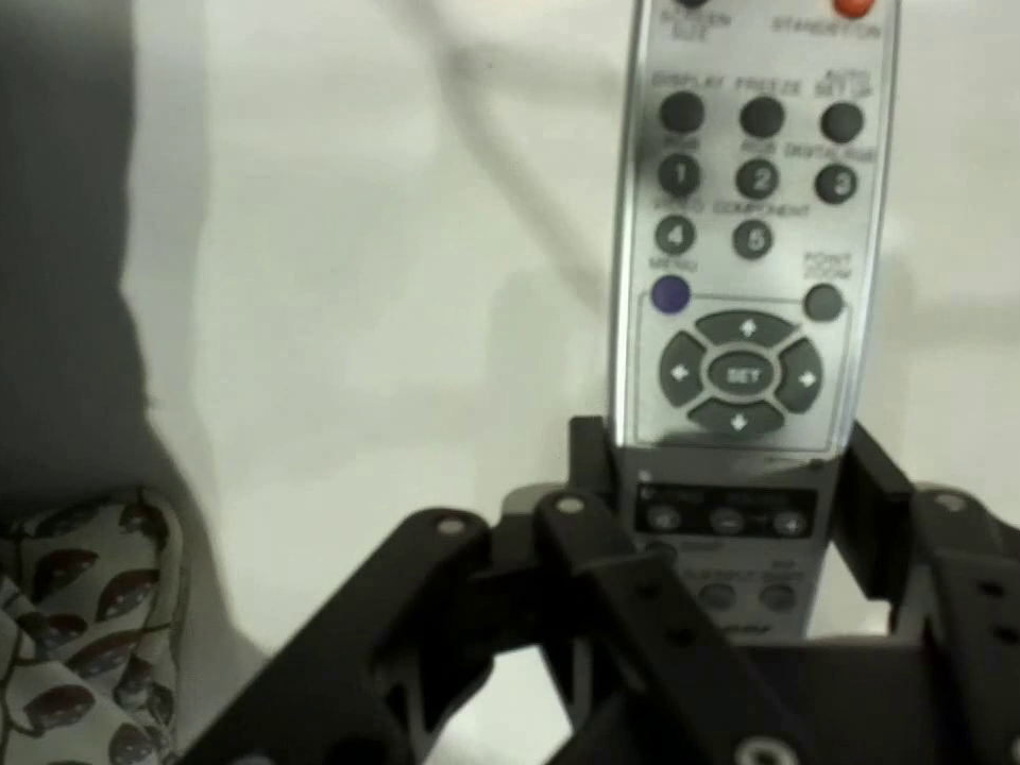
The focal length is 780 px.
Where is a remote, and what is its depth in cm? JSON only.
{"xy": [760, 86], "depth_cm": 13.7}
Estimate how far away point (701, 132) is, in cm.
13.8
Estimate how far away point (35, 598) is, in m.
0.21
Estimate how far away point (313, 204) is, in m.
0.22
